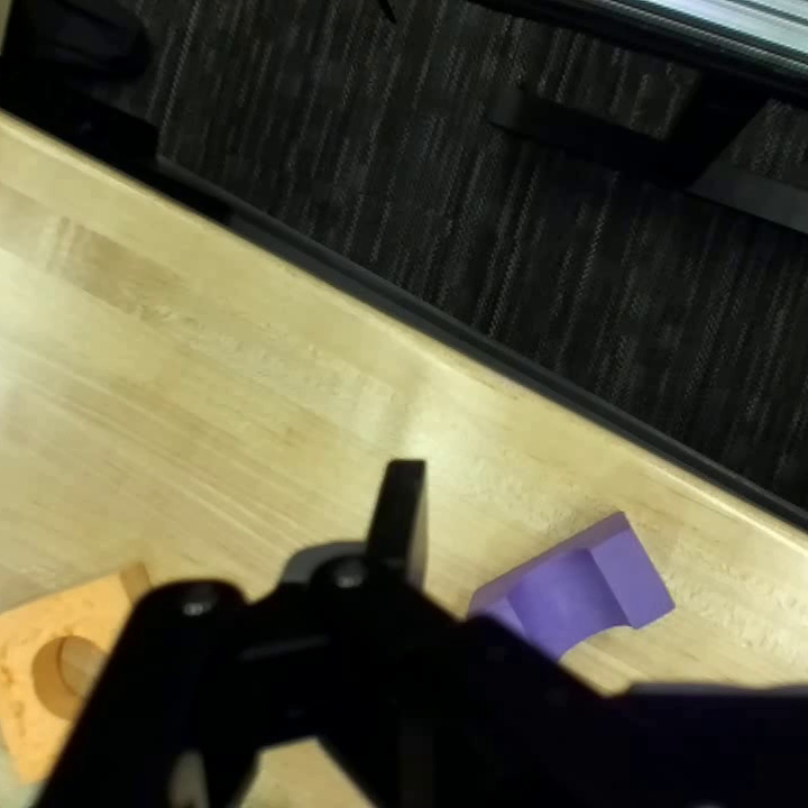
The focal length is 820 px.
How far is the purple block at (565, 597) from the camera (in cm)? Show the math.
Actual span: about 3.9 cm
Edges: (541, 554), (587, 636)
Apparent span = sqrt((587 - 541)^2 + (636 - 554)^2) = 94 px
Depth = focal length * actual span / apparent span = 820 * 3.9 / 94 = 34.0 cm
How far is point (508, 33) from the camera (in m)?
1.321
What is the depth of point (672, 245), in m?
1.340
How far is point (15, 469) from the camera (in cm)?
37.9
